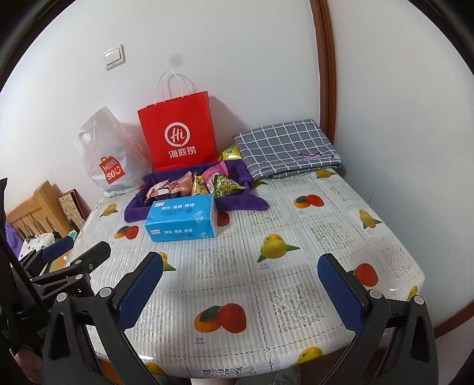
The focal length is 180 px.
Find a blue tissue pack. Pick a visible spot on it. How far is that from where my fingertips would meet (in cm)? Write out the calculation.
Where the fingertips would meet: pixel (242, 251), depth ~ 12.9 cm
Blue tissue pack: pixel (182, 217), depth ~ 36.2 cm
Forward = object depth - fingertip depth = 36.2 - 12.9 = 23.3 cm
Right of the fingertips ~ -12.1 cm
Down from the fingertips ~ -0.3 cm
Straight-line distance = sqrt(forward**2 + right**2 + down**2) = sqrt(23.3**2 + (-12.1)**2 + (-0.3)**2) = 26.3 cm
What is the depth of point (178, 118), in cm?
50.3
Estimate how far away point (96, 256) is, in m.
0.124
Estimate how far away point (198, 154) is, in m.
0.589
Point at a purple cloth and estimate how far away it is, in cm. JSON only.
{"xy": [139, 204], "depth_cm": 47.8}
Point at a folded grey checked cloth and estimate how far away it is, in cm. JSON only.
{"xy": [284, 148], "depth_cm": 61.4}
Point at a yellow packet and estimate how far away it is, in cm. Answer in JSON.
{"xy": [230, 152], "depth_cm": 62.4}
